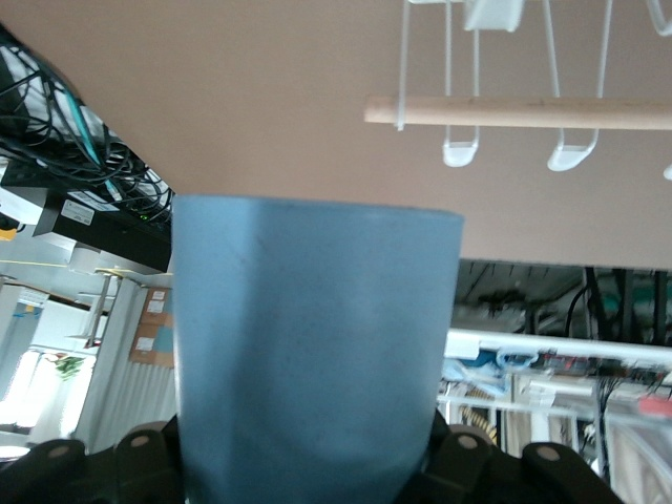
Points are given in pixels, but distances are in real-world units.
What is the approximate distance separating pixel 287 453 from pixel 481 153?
501mm

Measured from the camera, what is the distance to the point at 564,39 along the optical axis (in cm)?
35.2

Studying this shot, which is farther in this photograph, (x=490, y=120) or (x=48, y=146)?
(x=48, y=146)

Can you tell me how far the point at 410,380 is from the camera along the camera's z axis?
10.6 centimetres

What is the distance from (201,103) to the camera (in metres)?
0.49

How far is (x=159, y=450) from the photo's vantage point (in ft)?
0.34

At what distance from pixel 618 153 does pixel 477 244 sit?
1.074ft

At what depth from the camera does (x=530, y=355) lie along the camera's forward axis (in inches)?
80.11

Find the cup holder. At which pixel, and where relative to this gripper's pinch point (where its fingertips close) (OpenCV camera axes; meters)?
[524, 110], offset (0.099, -0.132, 0.028)

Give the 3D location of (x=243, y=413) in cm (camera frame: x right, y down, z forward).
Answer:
(-2.3, 3.8, 9.9)

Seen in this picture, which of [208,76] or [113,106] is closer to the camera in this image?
[208,76]

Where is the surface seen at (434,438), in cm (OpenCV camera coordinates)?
(2.8, 5.4, 12.0)

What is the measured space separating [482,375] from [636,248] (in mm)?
1508

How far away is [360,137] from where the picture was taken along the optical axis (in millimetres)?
521

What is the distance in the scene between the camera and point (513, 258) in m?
0.84

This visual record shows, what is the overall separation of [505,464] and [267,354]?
69mm

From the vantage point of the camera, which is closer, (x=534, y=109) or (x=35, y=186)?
(x=534, y=109)

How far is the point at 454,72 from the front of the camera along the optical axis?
402 millimetres
